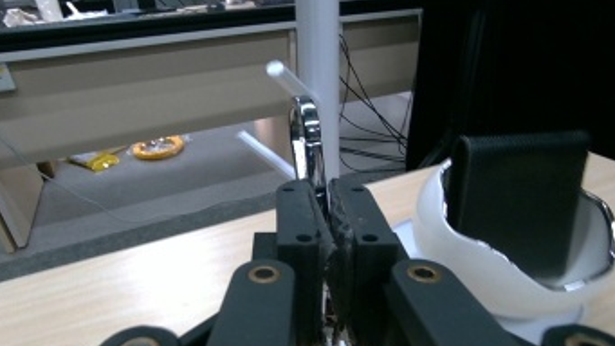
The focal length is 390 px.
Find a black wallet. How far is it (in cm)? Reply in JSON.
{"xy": [514, 172], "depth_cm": 26.8}
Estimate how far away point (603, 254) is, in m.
0.27
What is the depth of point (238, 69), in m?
1.41
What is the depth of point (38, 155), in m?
1.24
